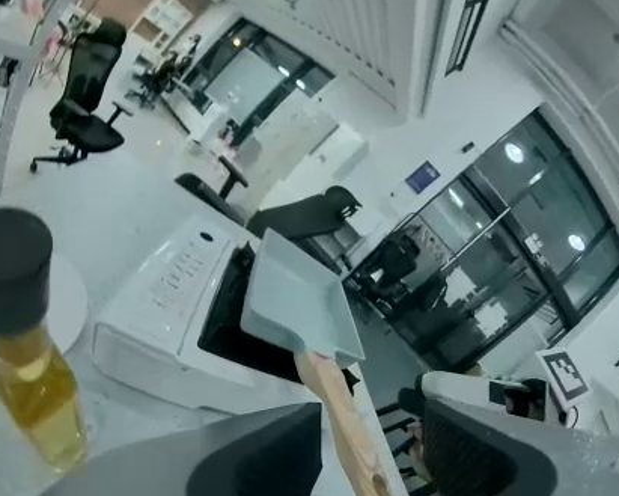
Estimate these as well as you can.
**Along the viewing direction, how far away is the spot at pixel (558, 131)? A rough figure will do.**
2.3 m

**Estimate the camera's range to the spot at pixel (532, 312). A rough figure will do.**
2.6 m

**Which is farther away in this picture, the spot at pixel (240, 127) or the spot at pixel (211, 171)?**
the spot at pixel (240, 127)

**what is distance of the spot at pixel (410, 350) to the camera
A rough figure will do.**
3.2 m

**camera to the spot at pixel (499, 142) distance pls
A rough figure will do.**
2.8 m

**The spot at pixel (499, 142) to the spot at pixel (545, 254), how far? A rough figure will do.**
2.1 m

